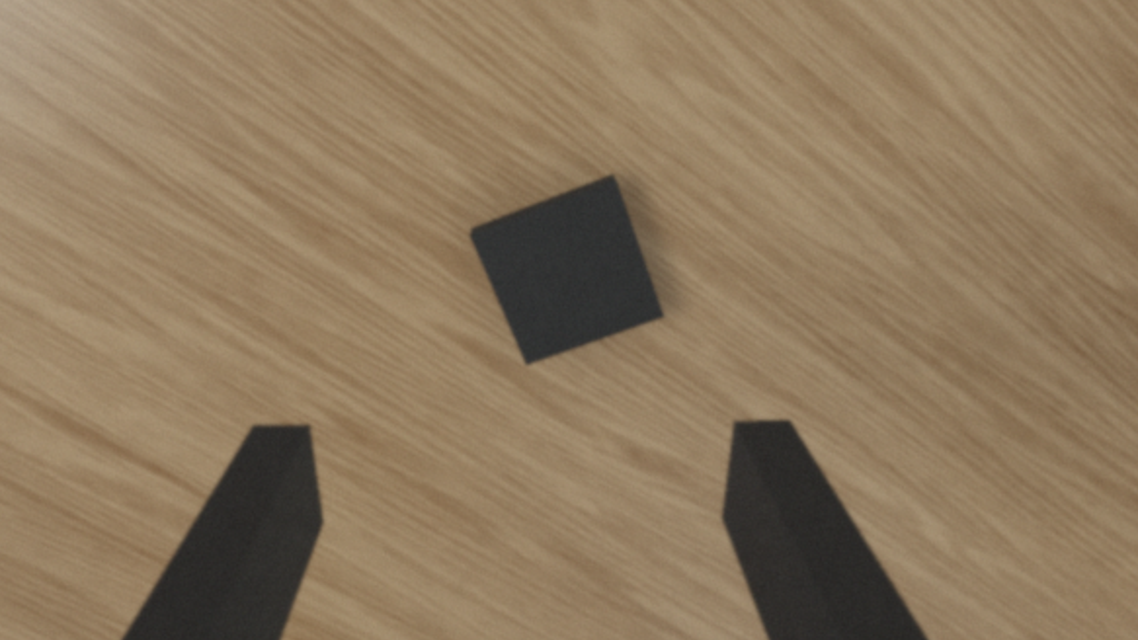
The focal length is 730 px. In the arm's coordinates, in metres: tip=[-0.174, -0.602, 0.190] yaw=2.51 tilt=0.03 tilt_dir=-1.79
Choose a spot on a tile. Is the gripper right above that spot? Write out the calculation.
Tile: at (569, 270)
Where the gripper would land: (526, 242)
Error right in the picture: about 0.013 m
Error up in the picture: about -0.009 m
Picture right, in the arm's axes = (cos(yaw), sin(yaw)) = (cos(2.51), sin(2.51)) = (-0.807, 0.590)
Picture up, in the arm's axes = (-sin(yaw), cos(yaw)) = (-0.590, -0.807)
Move = error right * picture right + error up * picture up = 0.013 * (-0.807, 0.590) + (-0.009) * (-0.590, -0.807) = (-0.005, 0.015) m
Goal = tip + move = (-0.174, -0.602) + (-0.005, 0.015) = (-0.179, -0.587) m
Distance to move = sqrt((-0.005)^2 + 0.015^2) = 0.016 m
Lined up (within 0.02 m)? 0.016 < 0.02, so yes
